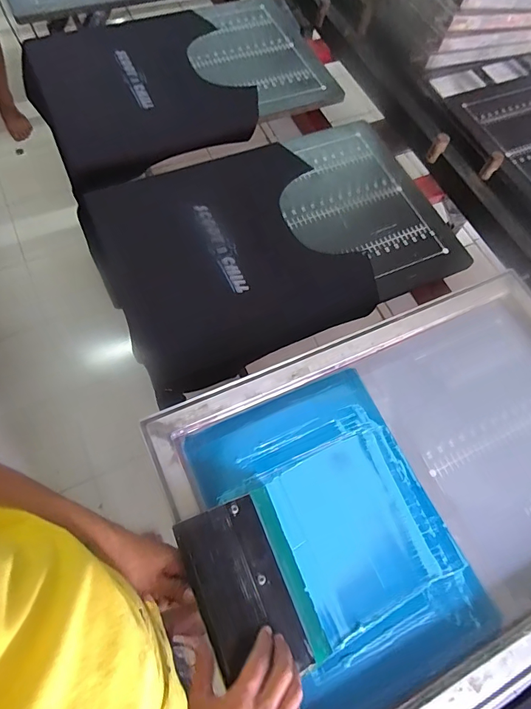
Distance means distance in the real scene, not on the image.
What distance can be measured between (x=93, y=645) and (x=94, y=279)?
1.488 meters

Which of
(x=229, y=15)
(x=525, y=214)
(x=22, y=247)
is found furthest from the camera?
(x=22, y=247)

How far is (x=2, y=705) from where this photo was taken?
22.7 cm

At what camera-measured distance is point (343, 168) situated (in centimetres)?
81.8

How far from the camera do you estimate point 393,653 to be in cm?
49.4

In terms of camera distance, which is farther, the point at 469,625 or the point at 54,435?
the point at 54,435

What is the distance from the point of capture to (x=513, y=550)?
0.546 meters

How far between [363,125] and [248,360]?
57.5 cm

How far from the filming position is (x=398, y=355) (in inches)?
26.08

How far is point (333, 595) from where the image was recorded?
0.514 metres

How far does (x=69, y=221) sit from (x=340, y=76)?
1164 mm

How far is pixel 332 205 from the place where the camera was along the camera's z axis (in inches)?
30.43

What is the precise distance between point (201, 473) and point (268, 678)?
237 millimetres

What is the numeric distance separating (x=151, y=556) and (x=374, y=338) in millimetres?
427

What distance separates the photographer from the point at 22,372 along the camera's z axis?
5.020 ft

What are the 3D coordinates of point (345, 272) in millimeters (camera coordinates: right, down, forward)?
(138, -143, 716)

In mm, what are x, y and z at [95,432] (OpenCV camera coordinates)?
(-679, 311, 1646)

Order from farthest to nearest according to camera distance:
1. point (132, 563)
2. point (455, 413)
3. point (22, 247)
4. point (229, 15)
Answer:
point (22, 247) > point (229, 15) > point (455, 413) > point (132, 563)

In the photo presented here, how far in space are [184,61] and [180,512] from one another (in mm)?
894

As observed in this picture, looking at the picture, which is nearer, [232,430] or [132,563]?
[132,563]

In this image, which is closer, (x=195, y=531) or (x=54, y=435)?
(x=195, y=531)

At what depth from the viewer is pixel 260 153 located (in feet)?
2.636

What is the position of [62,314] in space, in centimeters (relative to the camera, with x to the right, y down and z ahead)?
(-76.7, -15.0, 156.0)
